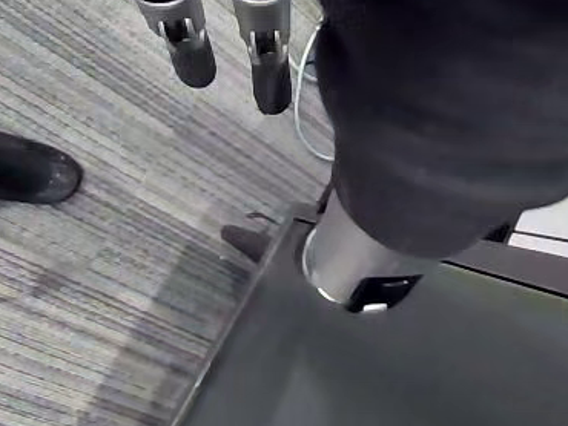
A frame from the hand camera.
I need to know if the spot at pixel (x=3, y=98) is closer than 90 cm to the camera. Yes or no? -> Yes.
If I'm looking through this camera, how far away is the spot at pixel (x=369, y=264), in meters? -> Maybe 0.110 m.
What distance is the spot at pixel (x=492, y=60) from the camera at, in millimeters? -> It's 53 mm away.
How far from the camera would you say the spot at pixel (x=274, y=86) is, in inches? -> The depth is 7.0 in.
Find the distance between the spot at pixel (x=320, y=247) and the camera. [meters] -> Around 0.124 m.
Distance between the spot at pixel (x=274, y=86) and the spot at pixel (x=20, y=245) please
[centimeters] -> Approximately 48.8 cm.
